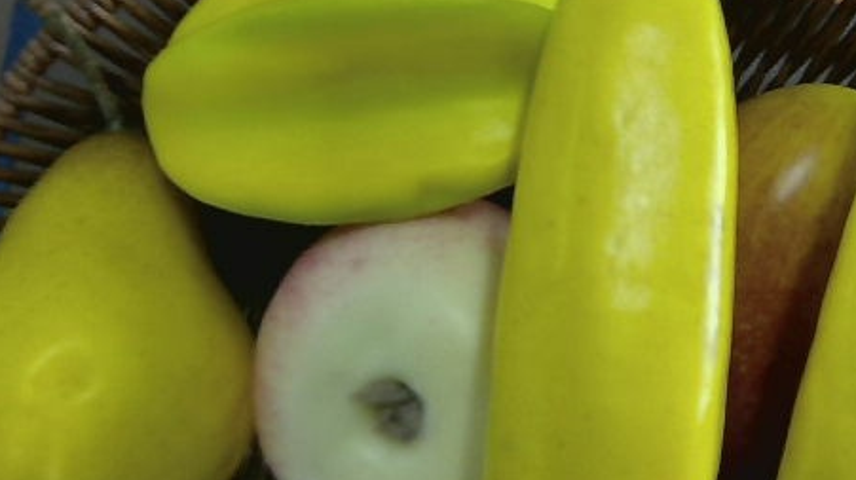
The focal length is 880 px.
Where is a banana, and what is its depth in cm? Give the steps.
Location: (615, 281)
Edge pixels: (508, 240), (732, 257)
Size in the image = √((732 - 508)² + (257 - 240)²) = 225 px
Real size ≈ 3.5 cm
Distance from the camera = focal length · real size / size in the image = 880 · 3.5 / 225 = 13.7 cm
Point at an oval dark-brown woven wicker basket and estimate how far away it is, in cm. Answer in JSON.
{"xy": [815, 16], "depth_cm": 21.2}
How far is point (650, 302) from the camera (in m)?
0.13
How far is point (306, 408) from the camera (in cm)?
17.0
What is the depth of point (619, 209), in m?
0.13
